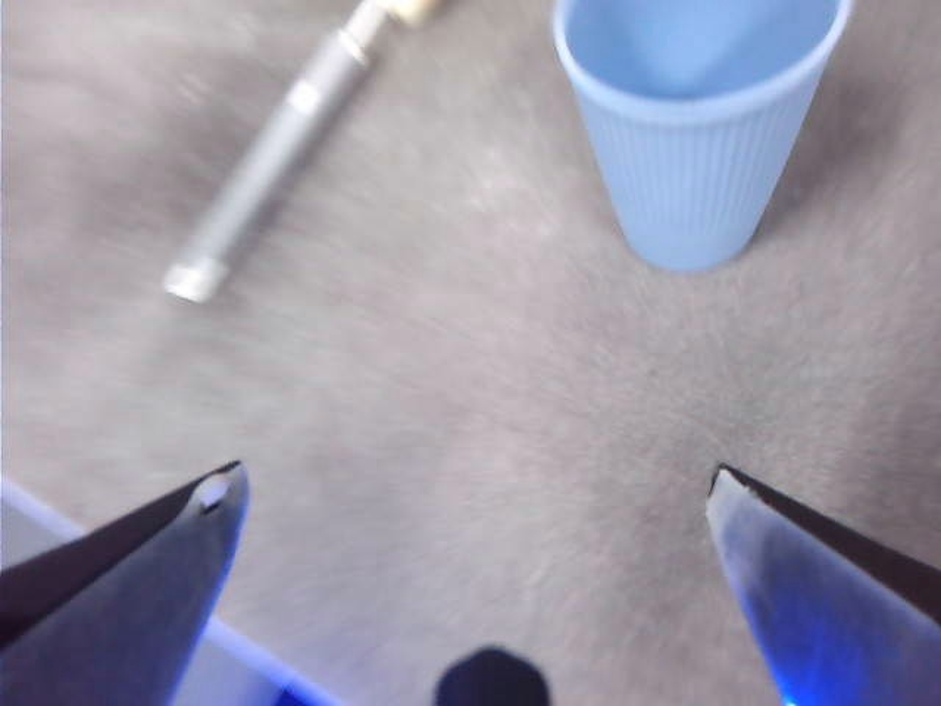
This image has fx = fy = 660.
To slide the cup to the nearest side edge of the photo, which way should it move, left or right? right
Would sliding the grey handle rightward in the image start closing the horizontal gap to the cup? yes
